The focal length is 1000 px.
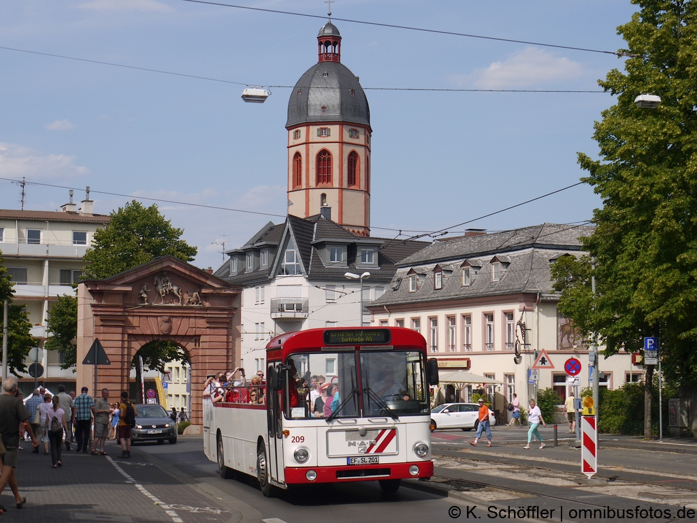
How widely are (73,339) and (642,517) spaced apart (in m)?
55.3

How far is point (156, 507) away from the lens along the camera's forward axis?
14.3m

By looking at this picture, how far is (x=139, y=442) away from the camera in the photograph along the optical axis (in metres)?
37.3

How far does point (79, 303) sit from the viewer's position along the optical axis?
41.7m

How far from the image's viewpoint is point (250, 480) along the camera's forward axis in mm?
19297

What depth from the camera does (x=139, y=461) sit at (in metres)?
26.1

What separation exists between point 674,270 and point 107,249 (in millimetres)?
42781

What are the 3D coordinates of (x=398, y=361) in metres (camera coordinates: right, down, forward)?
(0.76, 1.51, 15.03)

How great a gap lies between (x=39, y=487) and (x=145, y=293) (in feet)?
84.3

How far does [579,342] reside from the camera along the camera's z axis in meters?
56.2

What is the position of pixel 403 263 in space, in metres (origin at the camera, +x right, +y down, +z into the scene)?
(3.90, 0.12, 70.00)

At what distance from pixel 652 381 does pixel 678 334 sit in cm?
546

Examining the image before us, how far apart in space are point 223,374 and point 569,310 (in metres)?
15.7

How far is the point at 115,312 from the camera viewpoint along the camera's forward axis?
41094 mm

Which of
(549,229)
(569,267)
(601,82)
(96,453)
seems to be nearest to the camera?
(96,453)

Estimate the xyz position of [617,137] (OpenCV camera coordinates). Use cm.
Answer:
(907, -417, 3362)

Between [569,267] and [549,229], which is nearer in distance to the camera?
[569,267]

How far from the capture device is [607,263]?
3428cm

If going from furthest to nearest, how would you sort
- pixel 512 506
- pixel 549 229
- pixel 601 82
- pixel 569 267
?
1. pixel 549 229
2. pixel 569 267
3. pixel 601 82
4. pixel 512 506

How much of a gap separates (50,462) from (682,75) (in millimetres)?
22010

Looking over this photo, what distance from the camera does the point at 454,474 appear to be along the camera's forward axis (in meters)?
19.1

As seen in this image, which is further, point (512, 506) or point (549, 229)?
point (549, 229)

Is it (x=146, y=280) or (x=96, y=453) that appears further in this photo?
(x=146, y=280)
